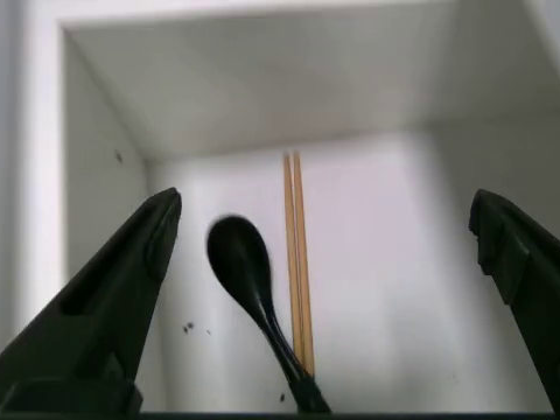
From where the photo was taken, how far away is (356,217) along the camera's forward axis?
0.975 ft

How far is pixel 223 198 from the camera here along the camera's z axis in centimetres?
30.0

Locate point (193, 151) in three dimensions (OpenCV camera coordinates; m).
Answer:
(-0.069, -0.047, 0.305)

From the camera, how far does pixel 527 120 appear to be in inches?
12.78

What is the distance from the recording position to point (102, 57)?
0.686 ft

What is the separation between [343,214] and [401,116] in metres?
0.096

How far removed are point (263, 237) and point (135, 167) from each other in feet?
0.340

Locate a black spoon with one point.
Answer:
[245,263]

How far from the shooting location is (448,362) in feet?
0.861

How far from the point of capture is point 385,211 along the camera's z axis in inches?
11.79

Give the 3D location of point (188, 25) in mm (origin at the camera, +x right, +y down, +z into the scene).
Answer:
(-48, -96, 199)

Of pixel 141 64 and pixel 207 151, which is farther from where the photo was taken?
pixel 207 151

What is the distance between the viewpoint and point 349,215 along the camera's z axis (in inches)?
11.73

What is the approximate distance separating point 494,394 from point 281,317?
0.519ft

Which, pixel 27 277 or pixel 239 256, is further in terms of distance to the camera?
pixel 239 256

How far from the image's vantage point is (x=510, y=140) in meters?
0.319

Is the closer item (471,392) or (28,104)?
(28,104)

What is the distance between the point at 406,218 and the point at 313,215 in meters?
0.075
